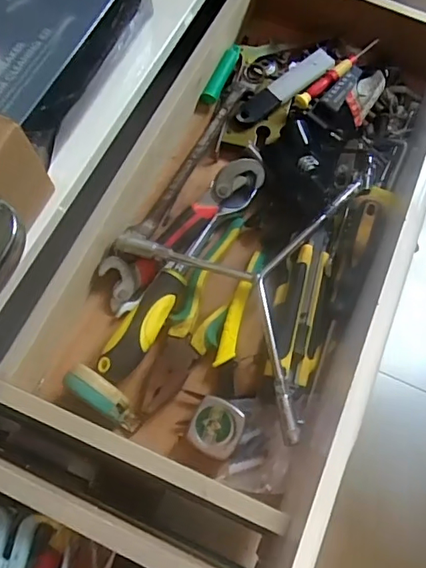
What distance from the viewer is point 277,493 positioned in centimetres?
41.4

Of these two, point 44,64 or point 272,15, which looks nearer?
point 44,64

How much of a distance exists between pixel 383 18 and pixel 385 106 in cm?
9.4

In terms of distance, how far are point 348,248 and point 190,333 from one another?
159 millimetres

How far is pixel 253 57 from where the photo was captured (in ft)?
1.81

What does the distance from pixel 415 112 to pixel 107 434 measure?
0.46m

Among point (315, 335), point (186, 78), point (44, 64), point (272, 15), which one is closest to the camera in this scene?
point (44, 64)

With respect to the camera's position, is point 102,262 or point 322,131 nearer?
point 102,262

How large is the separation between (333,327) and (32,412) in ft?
0.81

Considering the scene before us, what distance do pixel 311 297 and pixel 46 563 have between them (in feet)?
0.94

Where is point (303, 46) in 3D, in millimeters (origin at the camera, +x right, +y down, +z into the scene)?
(106, -279, 575)

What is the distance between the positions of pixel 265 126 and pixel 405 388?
1.119ft

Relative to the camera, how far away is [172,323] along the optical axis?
1.500ft

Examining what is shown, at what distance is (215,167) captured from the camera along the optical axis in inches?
20.79

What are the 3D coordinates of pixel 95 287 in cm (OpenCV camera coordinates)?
(-10.5, 0.3, 46.8)

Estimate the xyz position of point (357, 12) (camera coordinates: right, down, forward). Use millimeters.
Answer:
(157, -293, 522)

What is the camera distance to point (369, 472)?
583 millimetres

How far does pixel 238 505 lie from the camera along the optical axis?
360 mm

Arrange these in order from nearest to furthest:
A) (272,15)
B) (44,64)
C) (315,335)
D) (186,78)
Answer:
1. (44,64)
2. (315,335)
3. (186,78)
4. (272,15)

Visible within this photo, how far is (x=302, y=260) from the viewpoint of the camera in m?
0.46

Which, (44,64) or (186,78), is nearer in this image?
(44,64)

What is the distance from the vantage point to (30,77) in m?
0.35

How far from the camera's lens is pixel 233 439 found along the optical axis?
0.42 metres
